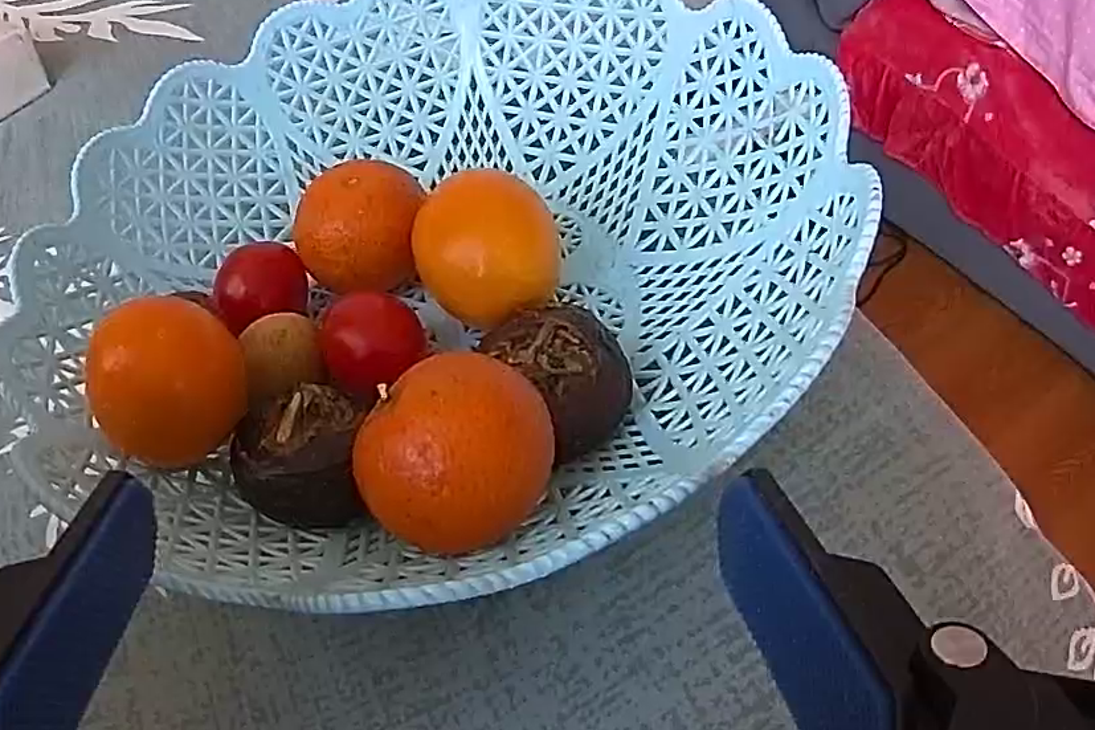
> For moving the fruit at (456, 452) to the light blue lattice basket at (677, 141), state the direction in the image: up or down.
Up.
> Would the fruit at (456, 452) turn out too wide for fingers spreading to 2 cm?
Yes.
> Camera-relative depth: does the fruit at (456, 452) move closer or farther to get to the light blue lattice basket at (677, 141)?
Farther.
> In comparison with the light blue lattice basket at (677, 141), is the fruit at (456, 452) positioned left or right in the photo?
Left.
